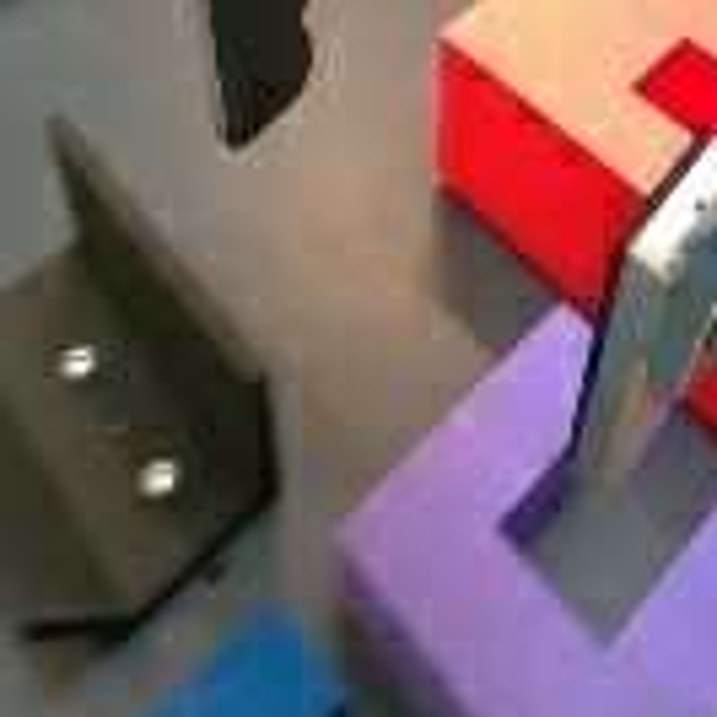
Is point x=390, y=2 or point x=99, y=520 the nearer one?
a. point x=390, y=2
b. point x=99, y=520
b. point x=99, y=520
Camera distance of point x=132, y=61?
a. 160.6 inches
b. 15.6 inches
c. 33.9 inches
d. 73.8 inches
b. 15.6 inches
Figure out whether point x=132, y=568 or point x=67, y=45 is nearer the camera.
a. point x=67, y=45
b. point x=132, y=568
b. point x=132, y=568
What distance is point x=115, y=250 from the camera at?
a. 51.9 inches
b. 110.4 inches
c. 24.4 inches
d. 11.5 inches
d. 11.5 inches
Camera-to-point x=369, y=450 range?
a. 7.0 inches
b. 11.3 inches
b. 11.3 inches
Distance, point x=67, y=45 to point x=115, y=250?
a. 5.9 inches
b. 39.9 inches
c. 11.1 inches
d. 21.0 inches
a. 5.9 inches
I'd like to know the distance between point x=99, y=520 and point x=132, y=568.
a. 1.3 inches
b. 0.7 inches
b. 0.7 inches
